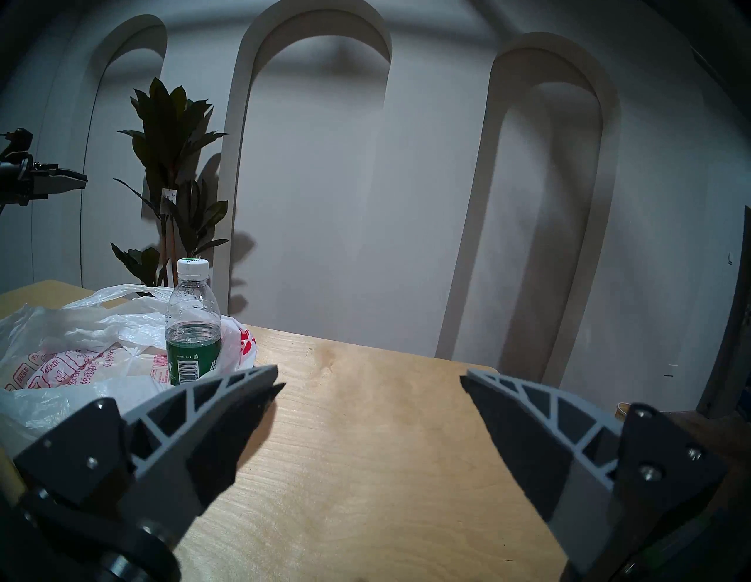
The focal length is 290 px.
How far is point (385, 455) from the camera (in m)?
0.32
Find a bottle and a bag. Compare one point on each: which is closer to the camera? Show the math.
Bottle: at (194, 320), depth ~ 29.4 cm
Bag: at (123, 344), depth ~ 40.9 cm
Compare the depths: 29.4 < 40.9
Closer: bottle
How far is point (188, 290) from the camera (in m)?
0.29
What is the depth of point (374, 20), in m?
1.32
